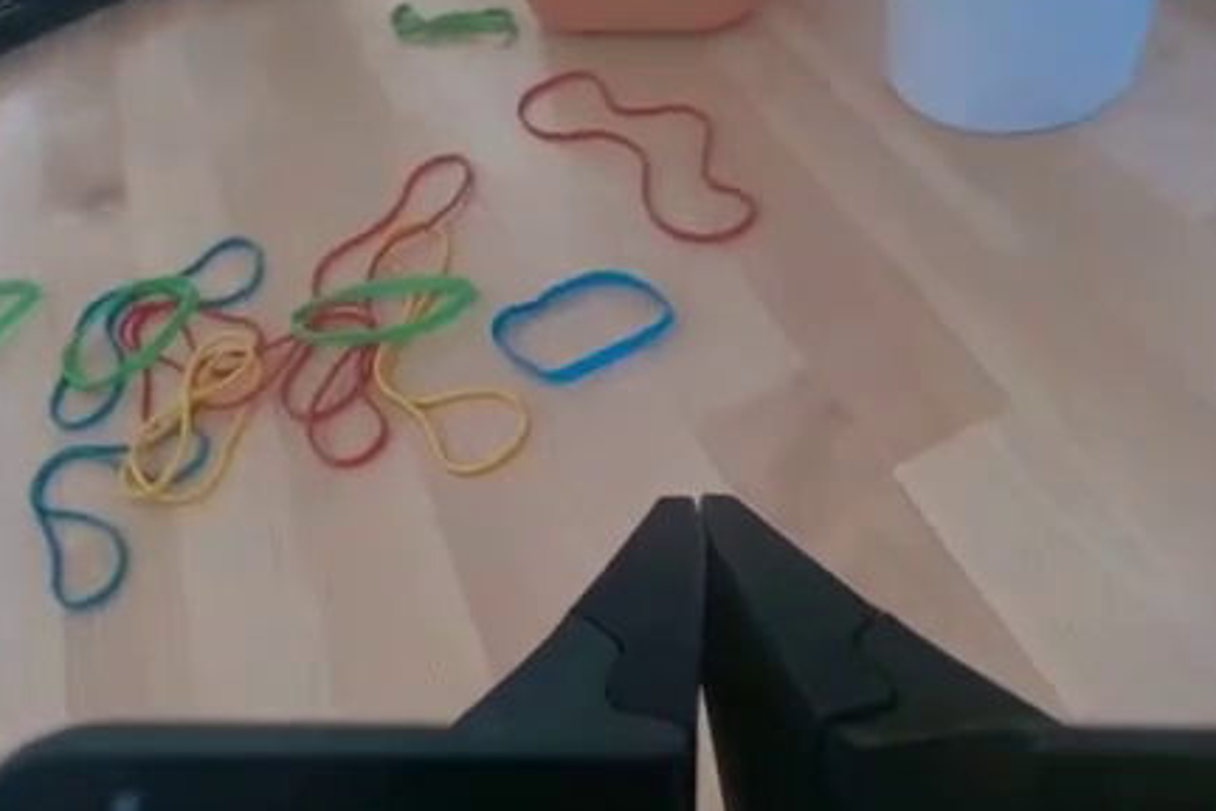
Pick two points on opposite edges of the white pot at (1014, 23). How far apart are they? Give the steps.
Real span ≈ 9.0 cm
Edges: (890, 14), (1149, 14)
Span in the image = 1149 − 890 = 259 px
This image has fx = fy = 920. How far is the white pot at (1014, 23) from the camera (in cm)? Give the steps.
Distance = focal length × real span ÷ span in the image = 920 × 9.0 ÷ 259 = 32.0 cm
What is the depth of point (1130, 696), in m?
0.240
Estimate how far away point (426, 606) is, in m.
0.301
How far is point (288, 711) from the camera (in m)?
0.291
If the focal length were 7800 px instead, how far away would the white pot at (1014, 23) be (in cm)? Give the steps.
Distance = focal length × real span ÷ span in the image = 7800 × 9.0 ÷ 259 = 271.0 cm
